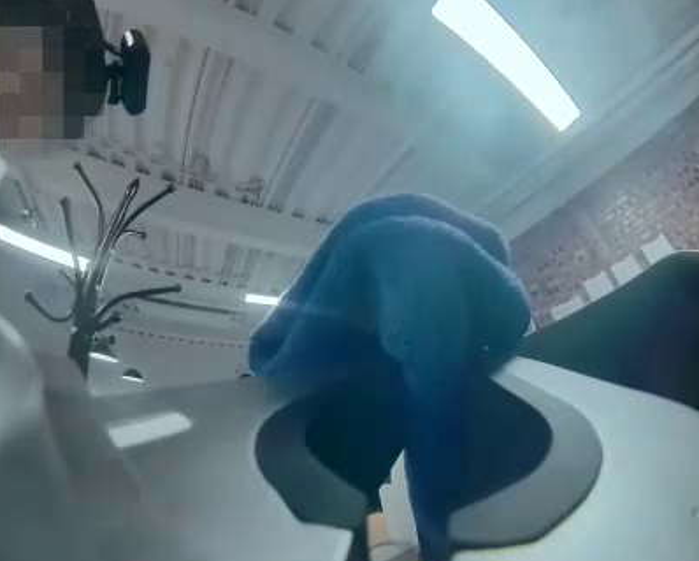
I want to know how far the spot at (x=406, y=134) is from the camera. I need it in cm. Answer: Roughly 156cm from the viewpoint.
Less than 60cm between the lens and the spot at (x=655, y=203)? Answer: no
Is the spot at (x=487, y=123) or the spot at (x=341, y=0) the nearer one? Answer: The spot at (x=341, y=0), I think.
The spot at (x=555, y=174) or the spot at (x=255, y=215): which one is nearer the camera? Answer: The spot at (x=555, y=174), it seems.
I want to know how far the spot at (x=348, y=51) is from the camera. I need it in cm. Answer: 126cm.
